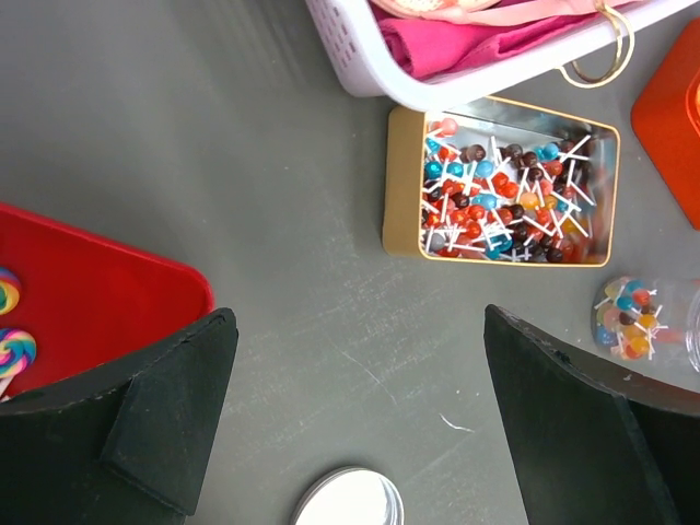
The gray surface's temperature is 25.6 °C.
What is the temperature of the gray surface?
The gray surface is at 25.6 °C.
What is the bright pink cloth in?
The white basket
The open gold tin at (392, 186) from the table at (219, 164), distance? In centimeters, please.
12.1 cm
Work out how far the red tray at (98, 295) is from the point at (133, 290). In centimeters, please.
1.8 cm
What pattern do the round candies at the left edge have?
They have a multicoloured swirl pattern.
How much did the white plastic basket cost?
The photo can't show what the basket cost.
